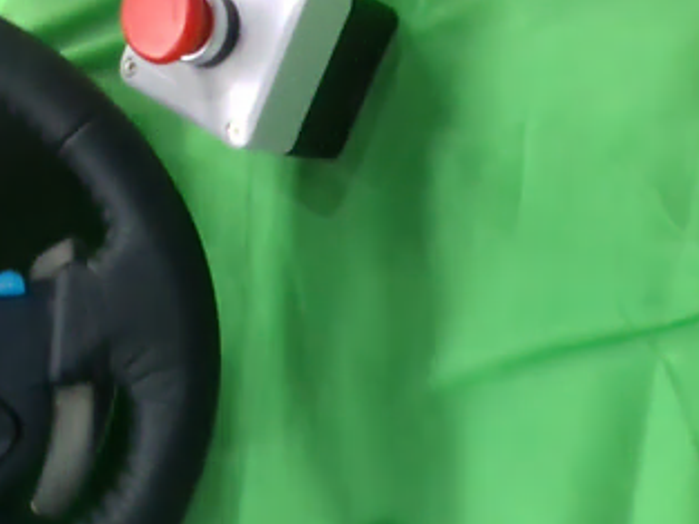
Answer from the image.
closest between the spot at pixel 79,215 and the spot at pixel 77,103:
The spot at pixel 77,103.
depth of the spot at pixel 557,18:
14.9 inches.
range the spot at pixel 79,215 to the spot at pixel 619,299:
9.6 inches.
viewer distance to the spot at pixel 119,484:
14.5 inches.
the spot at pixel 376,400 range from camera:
16.5 inches.
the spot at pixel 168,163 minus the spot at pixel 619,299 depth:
4.3 inches.
